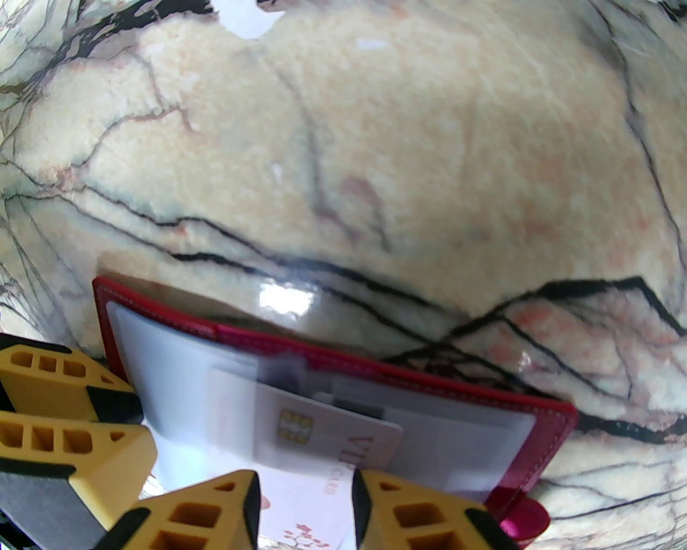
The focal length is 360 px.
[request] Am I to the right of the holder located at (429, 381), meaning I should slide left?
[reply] no
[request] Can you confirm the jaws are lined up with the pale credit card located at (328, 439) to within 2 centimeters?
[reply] yes
